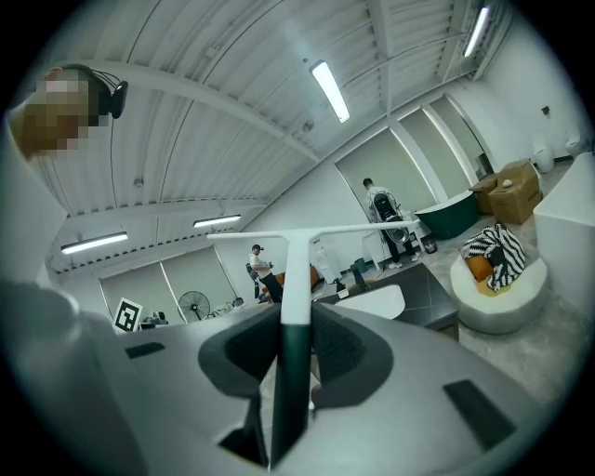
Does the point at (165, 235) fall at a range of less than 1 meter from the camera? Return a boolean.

false

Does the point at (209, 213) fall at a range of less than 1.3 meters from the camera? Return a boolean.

false

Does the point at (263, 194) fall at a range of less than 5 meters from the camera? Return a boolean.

true

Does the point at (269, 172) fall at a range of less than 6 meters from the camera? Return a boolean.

true

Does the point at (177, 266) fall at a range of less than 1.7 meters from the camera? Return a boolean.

false

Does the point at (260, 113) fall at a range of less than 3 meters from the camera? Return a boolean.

true

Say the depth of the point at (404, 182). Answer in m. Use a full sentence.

The depth of the point at (404, 182) is 2.39 meters.

